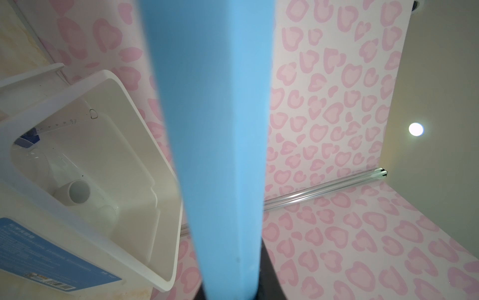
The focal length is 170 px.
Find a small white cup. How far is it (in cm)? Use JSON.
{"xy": [72, 194], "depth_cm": 31.4}
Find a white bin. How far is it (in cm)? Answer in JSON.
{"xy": [107, 242], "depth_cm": 19.8}
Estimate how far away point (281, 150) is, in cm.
62.7
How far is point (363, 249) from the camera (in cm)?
53.7
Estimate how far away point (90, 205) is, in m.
0.375
